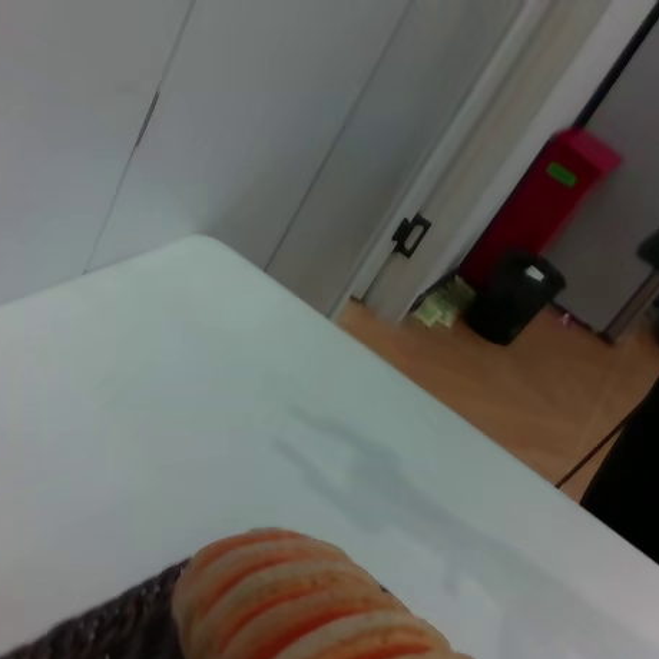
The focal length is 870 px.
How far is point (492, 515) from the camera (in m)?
0.739
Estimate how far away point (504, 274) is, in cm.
258.4
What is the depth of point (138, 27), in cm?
57.1
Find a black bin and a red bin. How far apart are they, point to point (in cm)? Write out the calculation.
Black bin: pixel (517, 294), depth ≈ 255.0 cm
Red bin: pixel (539, 199), depth ≈ 262.1 cm
Gap in the image plane ≈ 29.9 cm
Depth gap = 262.1 − 255.0 = 7.1 cm
Total distance = √(gap in the image plane² + depth gap²) = √(29.9² + 7.1²) = 30.7 cm
